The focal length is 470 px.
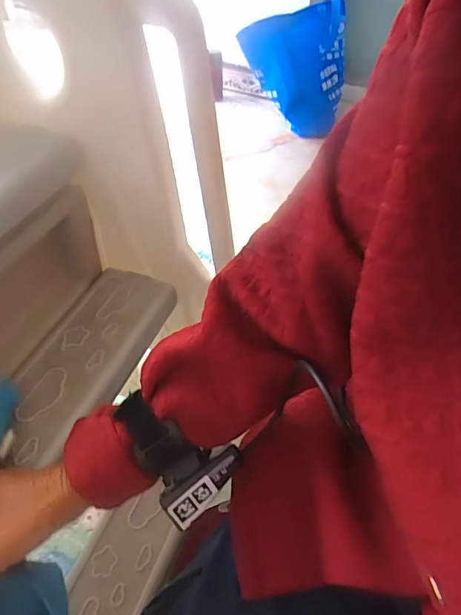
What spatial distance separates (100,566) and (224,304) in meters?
0.36

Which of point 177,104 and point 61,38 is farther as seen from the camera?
point 177,104

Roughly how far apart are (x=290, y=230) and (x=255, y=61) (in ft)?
5.05

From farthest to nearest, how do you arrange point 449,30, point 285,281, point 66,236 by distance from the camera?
point 66,236
point 285,281
point 449,30

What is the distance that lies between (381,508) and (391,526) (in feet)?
0.04

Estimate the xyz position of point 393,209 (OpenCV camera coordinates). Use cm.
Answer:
(6.2, -3.7, 17.6)

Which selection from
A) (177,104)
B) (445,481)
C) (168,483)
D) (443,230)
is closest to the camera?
(443,230)

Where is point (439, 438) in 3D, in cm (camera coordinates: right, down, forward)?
(9.0, 5.6, 20.3)

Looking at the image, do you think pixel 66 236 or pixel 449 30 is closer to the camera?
pixel 449 30

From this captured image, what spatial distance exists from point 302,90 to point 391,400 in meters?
1.66

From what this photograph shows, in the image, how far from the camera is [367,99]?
22.4 centimetres

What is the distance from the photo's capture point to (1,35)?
43.7 cm

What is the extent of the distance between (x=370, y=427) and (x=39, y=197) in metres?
0.38

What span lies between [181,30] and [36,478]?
0.35m

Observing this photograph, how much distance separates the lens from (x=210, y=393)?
31.7 cm

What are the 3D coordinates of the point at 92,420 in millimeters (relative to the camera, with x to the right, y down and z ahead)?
(-99, 81, 344)

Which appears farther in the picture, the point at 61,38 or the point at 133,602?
the point at 133,602

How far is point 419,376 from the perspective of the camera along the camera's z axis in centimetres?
20.8

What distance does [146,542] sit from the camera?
1.767ft

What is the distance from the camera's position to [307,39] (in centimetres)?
155.0

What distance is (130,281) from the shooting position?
22.77 inches

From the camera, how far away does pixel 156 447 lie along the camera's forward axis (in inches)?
13.14

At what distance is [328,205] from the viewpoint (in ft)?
0.83
